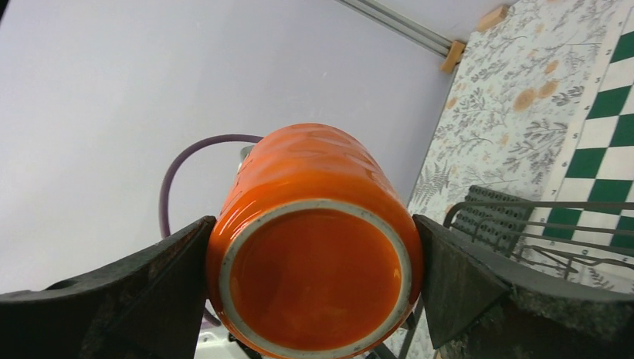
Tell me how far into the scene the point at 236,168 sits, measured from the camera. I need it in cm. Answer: 75.8 cm
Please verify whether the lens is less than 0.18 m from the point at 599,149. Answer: nope
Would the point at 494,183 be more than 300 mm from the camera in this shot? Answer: yep
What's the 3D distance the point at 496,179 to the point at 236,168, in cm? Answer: 52.2 cm
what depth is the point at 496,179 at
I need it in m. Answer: 0.503 m
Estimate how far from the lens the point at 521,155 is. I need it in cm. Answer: 47.6 cm
